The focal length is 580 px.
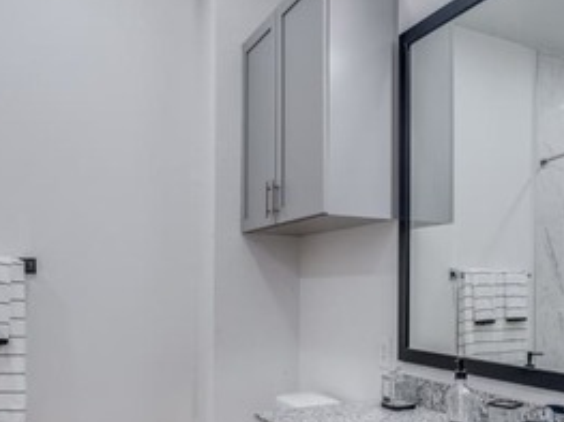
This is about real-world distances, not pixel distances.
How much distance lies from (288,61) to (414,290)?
3.37ft

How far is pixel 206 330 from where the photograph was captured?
8.98 ft

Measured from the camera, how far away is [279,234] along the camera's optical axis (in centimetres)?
282

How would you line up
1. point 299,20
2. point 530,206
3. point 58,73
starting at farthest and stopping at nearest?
point 58,73 > point 299,20 > point 530,206

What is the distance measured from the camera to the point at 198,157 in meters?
2.97

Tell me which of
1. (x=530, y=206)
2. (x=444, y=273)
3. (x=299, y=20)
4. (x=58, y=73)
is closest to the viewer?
(x=530, y=206)

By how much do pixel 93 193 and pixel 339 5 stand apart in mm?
1367

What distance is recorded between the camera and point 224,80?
2.87 metres

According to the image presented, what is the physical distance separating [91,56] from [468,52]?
1.73 metres

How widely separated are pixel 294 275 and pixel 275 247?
6.7 inches

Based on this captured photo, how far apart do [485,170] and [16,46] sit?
6.69 feet

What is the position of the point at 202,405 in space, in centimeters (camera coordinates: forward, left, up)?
(272, 36, -94)

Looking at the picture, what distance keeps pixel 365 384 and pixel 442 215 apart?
2.55 feet

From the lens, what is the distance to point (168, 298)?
9.28 ft

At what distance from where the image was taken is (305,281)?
2.81 meters

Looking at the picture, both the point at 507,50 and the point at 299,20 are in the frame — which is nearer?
the point at 507,50

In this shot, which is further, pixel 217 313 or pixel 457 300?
pixel 217 313

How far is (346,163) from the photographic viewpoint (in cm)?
207

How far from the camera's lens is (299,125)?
7.41ft

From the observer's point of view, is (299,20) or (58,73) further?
(58,73)

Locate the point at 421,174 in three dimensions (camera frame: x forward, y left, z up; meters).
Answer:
(2.02, -0.50, 0.12)

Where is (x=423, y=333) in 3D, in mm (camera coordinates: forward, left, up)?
(1956, -504, -434)

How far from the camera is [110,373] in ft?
8.76
